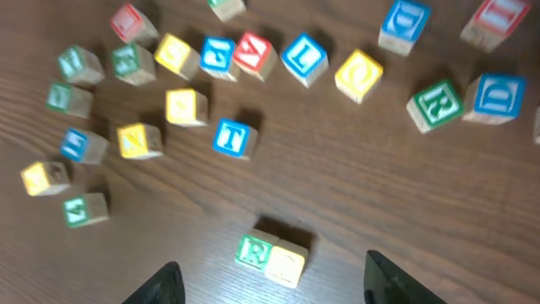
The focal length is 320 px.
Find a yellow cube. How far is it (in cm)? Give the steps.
Pixel: (359, 75)
Opposite edges: (345, 93), (371, 58)
Size in the image = √((371 - 345)² + (93 - 58)²) = 44 px
True size ≈ 3.5 cm
Depth = focal length × true size / size in the image = 320 × 3.5 / 44 = 25.5 cm
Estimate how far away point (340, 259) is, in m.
0.301
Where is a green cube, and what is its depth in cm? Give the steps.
Pixel: (436, 106)
Opposite edges: (426, 89), (443, 124)
Size in the image = √((443 - 426)² + (124 - 89)²) = 39 px
True size ≈ 3.2 cm
Depth = focal length × true size / size in the image = 320 × 3.2 / 39 = 26.3 cm
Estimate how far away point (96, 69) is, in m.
0.365
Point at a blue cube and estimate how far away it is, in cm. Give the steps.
Pixel: (305, 61)
Opposite edges: (292, 72), (319, 45)
Size in the image = √((319 - 292)² + (72 - 45)²) = 38 px
True size ≈ 3.3 cm
Depth = focal length × true size / size in the image = 320 × 3.3 / 38 = 27.8 cm
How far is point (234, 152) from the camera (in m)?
0.300
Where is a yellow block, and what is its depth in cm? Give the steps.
Pixel: (173, 50)
Opposite edges: (164, 67), (180, 39)
Size in the image = √((180 - 164)² + (67 - 39)²) = 32 px
True size ≈ 3.1 cm
Depth = focal length × true size / size in the image = 320 × 3.1 / 32 = 31.0 cm
